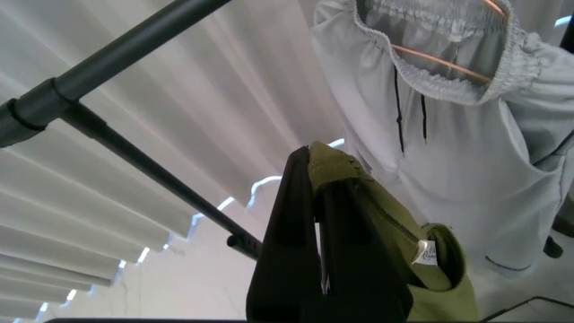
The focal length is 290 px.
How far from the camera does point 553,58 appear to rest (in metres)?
0.304

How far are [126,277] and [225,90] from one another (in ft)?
4.099

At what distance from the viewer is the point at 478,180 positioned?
0.525 meters

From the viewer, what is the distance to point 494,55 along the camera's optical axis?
338 millimetres

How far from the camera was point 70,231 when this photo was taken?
128.1cm

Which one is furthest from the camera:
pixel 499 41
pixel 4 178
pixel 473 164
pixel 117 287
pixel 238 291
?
pixel 117 287

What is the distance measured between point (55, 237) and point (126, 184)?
406 millimetres

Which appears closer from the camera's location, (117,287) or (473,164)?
(473,164)

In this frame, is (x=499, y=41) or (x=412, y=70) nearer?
(x=499, y=41)

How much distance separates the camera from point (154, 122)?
40.80 inches

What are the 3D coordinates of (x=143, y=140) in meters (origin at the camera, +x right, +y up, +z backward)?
(-0.535, 0.084, -1.087)

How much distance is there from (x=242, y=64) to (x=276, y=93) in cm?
19.4

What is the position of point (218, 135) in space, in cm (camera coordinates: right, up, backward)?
(-28.4, 11.2, -121.6)

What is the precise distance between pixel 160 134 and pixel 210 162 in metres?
0.269

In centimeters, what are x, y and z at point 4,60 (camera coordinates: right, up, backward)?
(-75.3, 27.3, -76.4)

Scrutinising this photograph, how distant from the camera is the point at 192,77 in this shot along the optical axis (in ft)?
3.207

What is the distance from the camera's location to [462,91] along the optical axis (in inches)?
13.94

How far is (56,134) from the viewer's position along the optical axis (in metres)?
0.979

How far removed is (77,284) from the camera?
1548mm

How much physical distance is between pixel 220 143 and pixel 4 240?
0.964 metres

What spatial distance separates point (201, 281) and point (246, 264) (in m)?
0.251

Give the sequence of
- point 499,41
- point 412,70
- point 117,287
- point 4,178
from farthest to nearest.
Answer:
point 117,287, point 4,178, point 412,70, point 499,41
